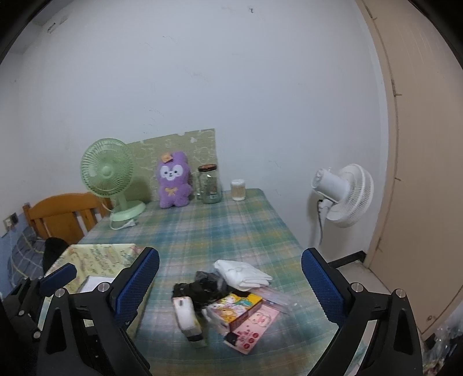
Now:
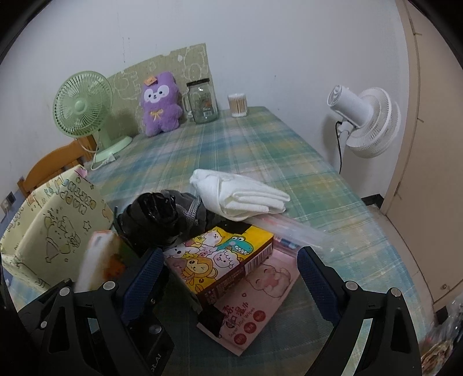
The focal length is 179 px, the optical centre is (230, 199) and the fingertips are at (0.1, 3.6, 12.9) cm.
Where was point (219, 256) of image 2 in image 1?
[236, 307]
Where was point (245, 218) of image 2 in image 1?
[247, 290]
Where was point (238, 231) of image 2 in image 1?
[244, 296]
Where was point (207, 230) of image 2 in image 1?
[227, 295]
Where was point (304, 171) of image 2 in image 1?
[284, 256]
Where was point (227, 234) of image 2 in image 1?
[238, 297]
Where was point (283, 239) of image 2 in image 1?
[267, 299]
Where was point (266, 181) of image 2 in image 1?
[258, 264]
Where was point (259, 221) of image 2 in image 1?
[254, 290]
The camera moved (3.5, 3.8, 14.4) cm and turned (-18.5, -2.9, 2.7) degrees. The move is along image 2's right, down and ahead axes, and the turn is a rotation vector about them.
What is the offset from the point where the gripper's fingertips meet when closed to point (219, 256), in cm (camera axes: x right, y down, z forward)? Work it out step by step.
In image 1: (236, 307)
Lens distortion: too large to triangulate
Depth ≈ 11.8 cm
Right of the camera = (x - centre x) · depth / focal length = (219 - 230) · 11.8 / 179 = -0.7 cm
Down from the camera = (y - centre y) · depth / focal length = (256 - 199) · 11.8 / 179 = 3.8 cm
From the fingertips = (right, down, depth) - fingertips = (-0.7, 3.8, 11.8) - (0.1, 3.6, 12.9) = (-0.8, 0.2, -1.1) cm
Between the fingers? yes
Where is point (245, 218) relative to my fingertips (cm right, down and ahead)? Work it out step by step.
In image 1: (247, 290)
Lens distortion: too large to triangulate
Depth ≈ 14.0 cm
Right of the camera = (x - centre x) · depth / focal length = (245 - 230) · 14.0 / 179 = 1.2 cm
Down from the camera = (y - centre y) · depth / focal length = (218 - 199) · 14.0 / 179 = 1.5 cm
From the fingertips = (right, down, depth) - fingertips = (1.2, 1.5, 14.0) - (0.1, 3.6, 12.9) = (1.1, -2.1, 1.1) cm
Between the fingers? no
